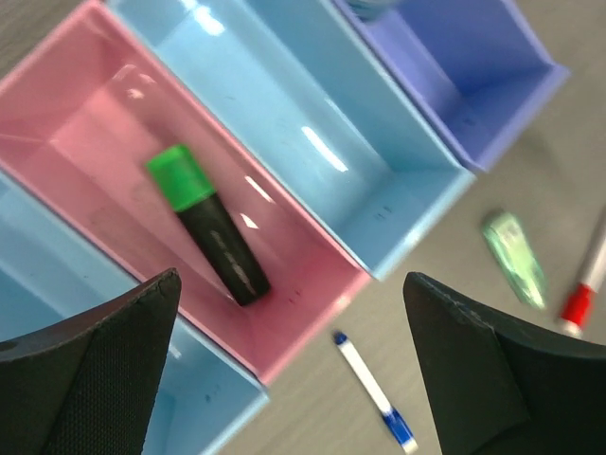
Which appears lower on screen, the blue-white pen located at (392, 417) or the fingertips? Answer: the blue-white pen located at (392, 417)
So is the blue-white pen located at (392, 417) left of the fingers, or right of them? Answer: right
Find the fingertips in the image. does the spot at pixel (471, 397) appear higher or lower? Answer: lower
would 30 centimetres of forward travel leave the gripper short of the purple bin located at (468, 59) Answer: nope
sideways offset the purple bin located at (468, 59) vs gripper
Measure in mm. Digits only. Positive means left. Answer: -110
